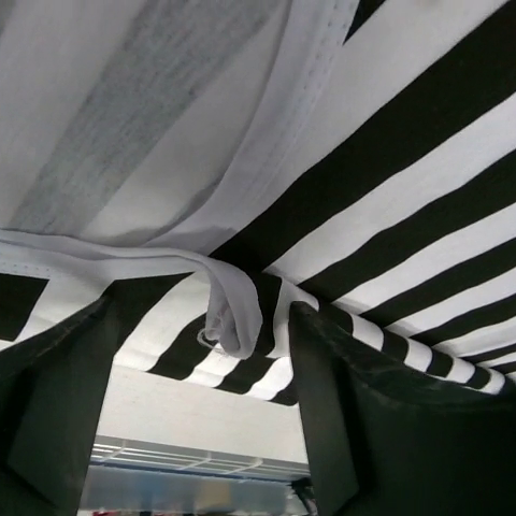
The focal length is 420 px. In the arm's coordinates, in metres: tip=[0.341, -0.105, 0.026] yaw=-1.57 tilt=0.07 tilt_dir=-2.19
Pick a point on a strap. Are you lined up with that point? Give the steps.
Strap: pixel (230, 312)
Where the gripper would land: (201, 309)
Error right in the picture ≈ 0.010 m
Error up in the picture ≈ 0.012 m
Picture right, in the arm's axes = (cos(yaw), sin(yaw)) = (cos(-1.57), sin(-1.57)) = (0.001, -1.000)
Picture up, in the arm's axes = (-sin(yaw), cos(yaw)) = (1.000, 0.001)
Move = error right · picture right + error up · picture up = 0.010 · (0.001, -1.000) + 0.012 · (1.000, 0.001) = (0.012, -0.010) m
Goal = tip + move = (0.341, -0.105) + (0.012, -0.010) = (0.353, -0.115) m
Distance to move = √(0.012² + (-0.010)²) = 0.016 m
Lined up (within 0.02 m)? 0.016 < 0.02, so yes
